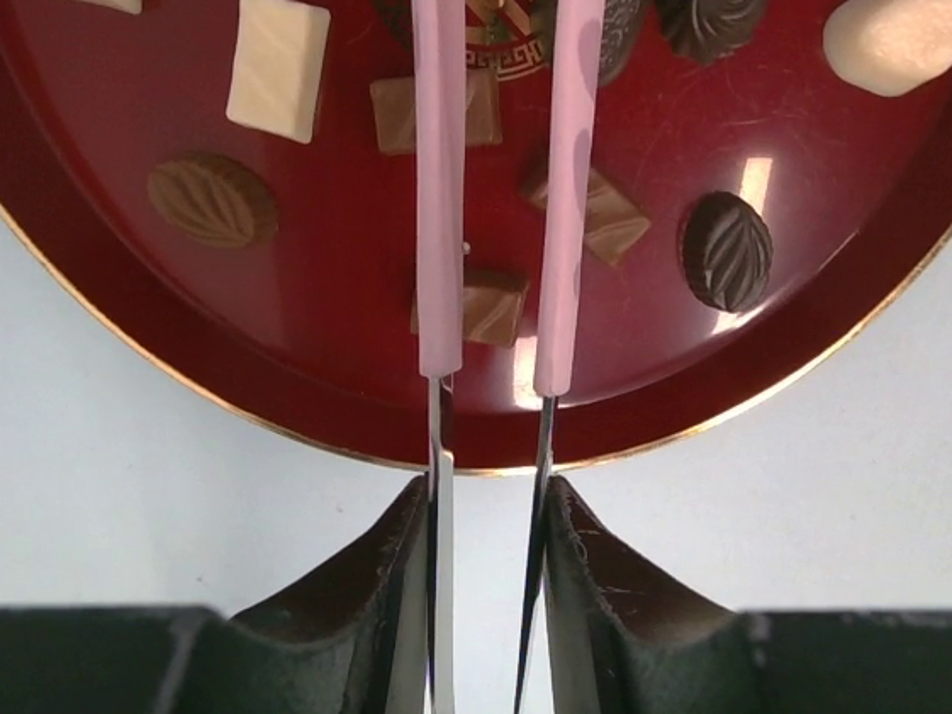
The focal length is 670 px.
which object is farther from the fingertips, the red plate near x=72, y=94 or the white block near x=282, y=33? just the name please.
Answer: the red plate
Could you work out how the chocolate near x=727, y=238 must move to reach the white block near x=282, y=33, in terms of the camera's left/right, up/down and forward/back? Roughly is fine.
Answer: 124 mm left / 48 mm up / 23 mm back
